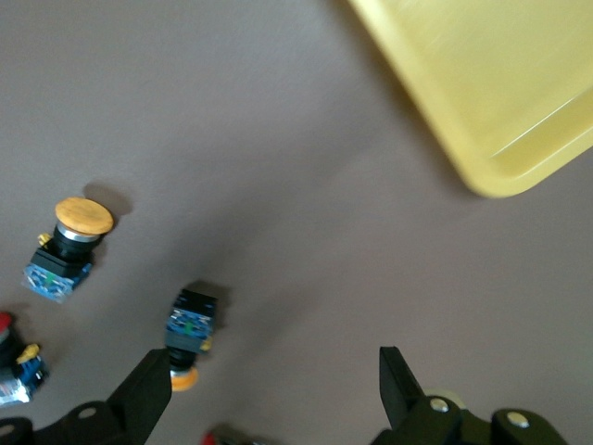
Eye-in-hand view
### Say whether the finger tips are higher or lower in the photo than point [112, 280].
lower

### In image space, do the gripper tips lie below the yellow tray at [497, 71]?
yes

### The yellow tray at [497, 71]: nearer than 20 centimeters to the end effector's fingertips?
no

